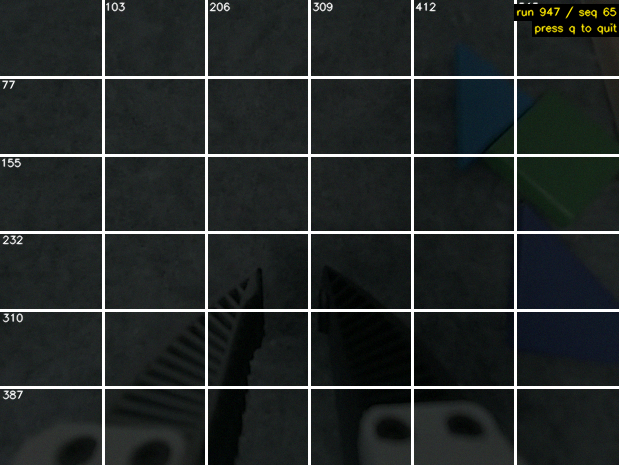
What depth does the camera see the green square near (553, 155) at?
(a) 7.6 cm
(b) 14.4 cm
(b) 14.4 cm

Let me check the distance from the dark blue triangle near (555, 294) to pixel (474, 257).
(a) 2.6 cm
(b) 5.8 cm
(a) 2.6 cm

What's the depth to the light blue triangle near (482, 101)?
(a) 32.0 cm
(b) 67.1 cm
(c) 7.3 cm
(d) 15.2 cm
(d) 15.2 cm

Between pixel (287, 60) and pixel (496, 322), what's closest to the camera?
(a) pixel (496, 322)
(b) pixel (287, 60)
(a) pixel (496, 322)

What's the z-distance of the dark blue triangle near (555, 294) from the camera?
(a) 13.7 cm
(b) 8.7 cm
(a) 13.7 cm

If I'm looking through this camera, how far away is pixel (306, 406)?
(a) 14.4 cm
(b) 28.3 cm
(a) 14.4 cm

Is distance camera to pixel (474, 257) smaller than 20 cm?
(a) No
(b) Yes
(b) Yes

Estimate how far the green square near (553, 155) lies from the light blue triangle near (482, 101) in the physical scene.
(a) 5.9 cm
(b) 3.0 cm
(b) 3.0 cm

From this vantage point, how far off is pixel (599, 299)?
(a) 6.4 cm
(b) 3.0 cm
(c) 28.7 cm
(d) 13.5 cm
(d) 13.5 cm

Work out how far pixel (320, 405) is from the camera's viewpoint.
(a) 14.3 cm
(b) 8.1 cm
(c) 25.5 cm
(a) 14.3 cm

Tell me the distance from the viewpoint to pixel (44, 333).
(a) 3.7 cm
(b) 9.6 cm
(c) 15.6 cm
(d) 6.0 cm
(c) 15.6 cm

